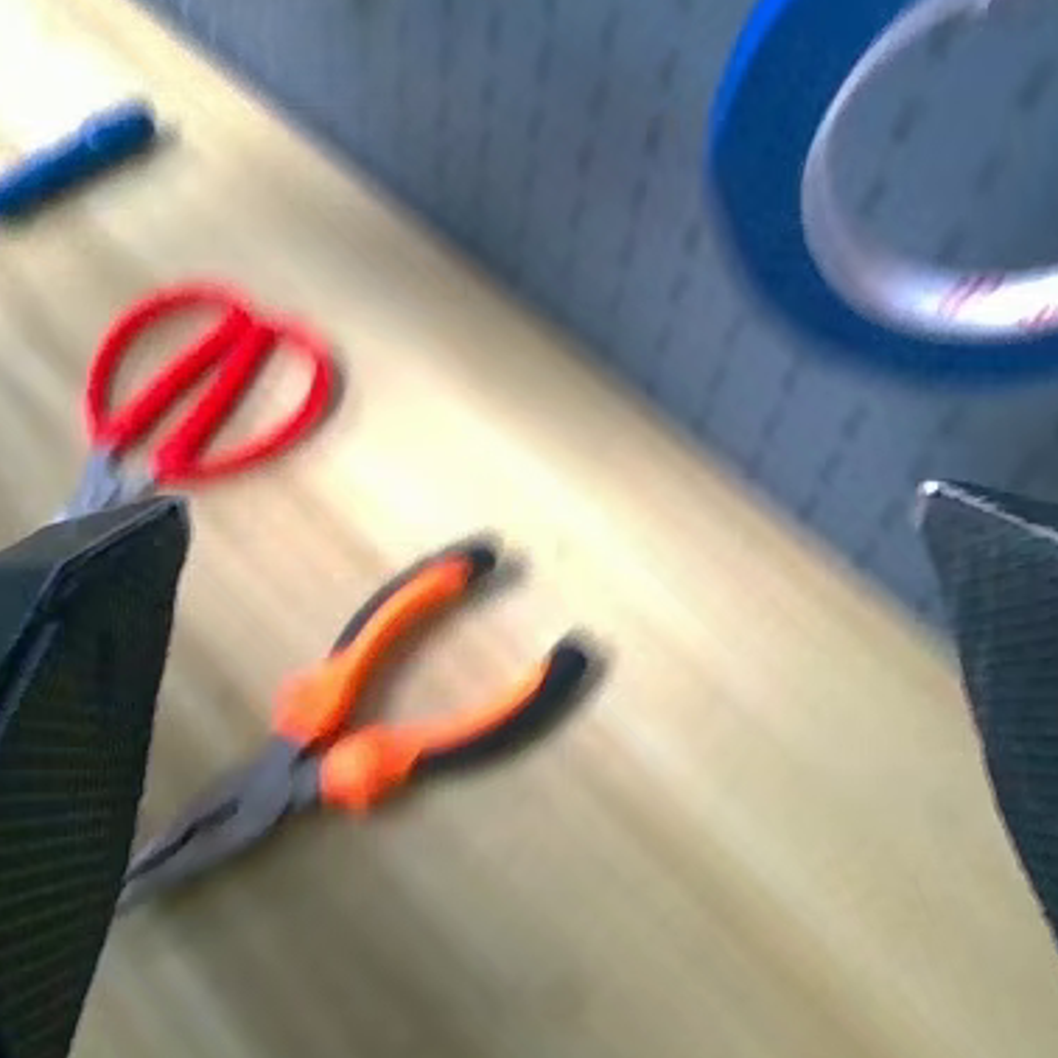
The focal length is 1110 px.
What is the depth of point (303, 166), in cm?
48.7
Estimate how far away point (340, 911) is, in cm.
30.7
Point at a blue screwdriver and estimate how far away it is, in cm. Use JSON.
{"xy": [116, 132], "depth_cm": 48.3}
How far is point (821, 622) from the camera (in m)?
0.36
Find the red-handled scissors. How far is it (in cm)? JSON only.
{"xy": [202, 379], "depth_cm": 41.8}
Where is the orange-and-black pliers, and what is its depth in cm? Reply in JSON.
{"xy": [320, 762], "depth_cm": 32.8}
